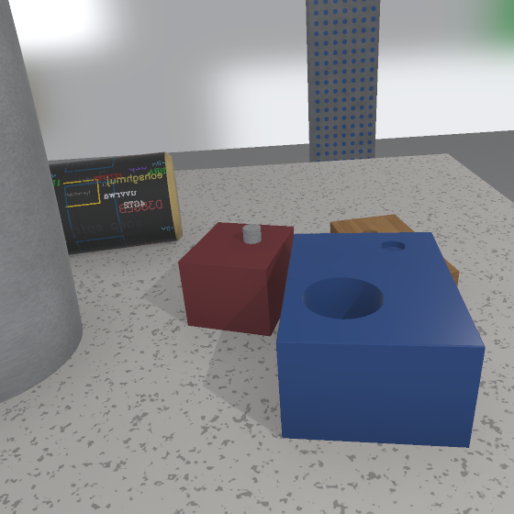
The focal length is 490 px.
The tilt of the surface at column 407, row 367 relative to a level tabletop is 90°.
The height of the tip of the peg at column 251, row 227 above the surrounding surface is 0.009 m.
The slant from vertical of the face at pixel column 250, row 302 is 0°.
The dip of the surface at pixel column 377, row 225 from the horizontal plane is 0°.
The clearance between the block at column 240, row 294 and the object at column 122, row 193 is 0.059 m.
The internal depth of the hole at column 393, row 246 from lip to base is 0.004 m.
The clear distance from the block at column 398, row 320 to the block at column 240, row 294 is 0.007 m.
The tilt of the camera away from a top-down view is 64°.
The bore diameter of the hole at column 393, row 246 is 0.013 m.
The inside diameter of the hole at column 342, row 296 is 0.036 m.
